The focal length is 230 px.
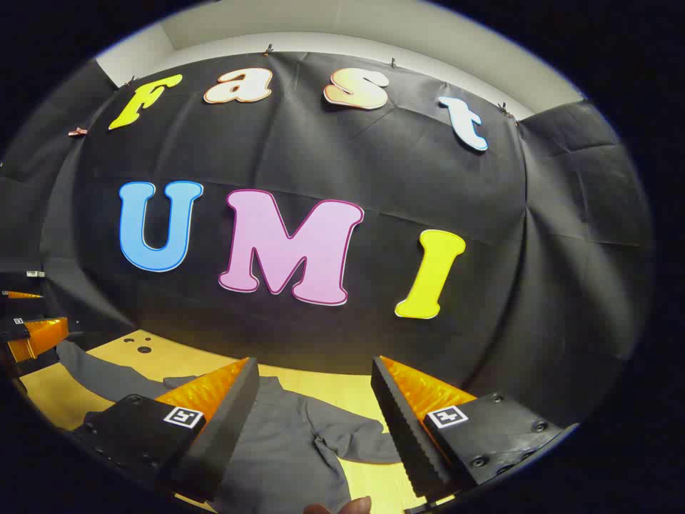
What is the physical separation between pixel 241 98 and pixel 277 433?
103.0 centimetres

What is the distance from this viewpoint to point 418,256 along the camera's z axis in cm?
62.7

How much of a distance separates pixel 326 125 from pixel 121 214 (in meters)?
0.685

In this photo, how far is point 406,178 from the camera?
0.590 metres

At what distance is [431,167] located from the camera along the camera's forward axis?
596 millimetres

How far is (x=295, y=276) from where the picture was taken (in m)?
0.585

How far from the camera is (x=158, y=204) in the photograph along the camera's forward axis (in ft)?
1.612

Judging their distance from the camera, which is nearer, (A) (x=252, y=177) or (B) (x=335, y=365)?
(A) (x=252, y=177)

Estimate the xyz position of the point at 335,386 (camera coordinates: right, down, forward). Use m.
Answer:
(-0.009, 0.465, 0.621)

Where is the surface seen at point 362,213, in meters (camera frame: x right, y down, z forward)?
(0.052, -0.126, 0.583)

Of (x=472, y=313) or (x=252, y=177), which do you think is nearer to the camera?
(x=252, y=177)

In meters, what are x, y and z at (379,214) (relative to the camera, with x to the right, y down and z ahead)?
(0.101, -0.127, 0.592)

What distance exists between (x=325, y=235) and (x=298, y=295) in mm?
194

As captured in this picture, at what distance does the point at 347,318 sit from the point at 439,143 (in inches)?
26.47

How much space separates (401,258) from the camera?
620mm

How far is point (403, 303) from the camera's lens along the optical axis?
2.134ft

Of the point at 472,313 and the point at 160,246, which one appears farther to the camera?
the point at 472,313

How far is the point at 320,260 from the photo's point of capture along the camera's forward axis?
58.3 cm

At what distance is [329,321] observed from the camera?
63.6 centimetres

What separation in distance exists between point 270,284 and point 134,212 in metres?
0.498

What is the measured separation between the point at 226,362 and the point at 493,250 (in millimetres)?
1000
